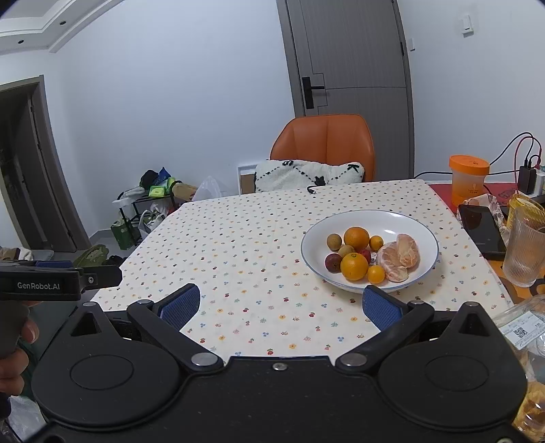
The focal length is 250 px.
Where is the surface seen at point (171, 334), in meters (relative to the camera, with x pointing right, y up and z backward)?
(-0.032, -0.032, -0.066)

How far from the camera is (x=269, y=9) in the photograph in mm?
1339

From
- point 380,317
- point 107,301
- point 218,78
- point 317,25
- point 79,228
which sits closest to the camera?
point 380,317

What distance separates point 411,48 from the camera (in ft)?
4.197

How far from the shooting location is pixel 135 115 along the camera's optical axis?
1775 mm

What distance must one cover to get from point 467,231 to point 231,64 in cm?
182.9

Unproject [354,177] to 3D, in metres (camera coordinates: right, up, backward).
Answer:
(0.285, 0.184, -0.936)

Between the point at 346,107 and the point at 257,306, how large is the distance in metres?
1.704

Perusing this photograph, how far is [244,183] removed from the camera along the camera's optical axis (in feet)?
6.286

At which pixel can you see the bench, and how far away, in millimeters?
(238, 245), 484 millimeters

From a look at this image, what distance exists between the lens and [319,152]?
1105mm

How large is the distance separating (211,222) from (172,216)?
0.504ft

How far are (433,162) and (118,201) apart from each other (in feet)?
8.182

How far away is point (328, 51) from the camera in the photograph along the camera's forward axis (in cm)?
146.3

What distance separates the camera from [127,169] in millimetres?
2025

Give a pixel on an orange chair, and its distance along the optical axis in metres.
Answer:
(327, 143), 1.088 metres

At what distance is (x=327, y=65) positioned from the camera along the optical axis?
4.982 feet

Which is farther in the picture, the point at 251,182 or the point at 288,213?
the point at 251,182

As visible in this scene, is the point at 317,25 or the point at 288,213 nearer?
the point at 288,213
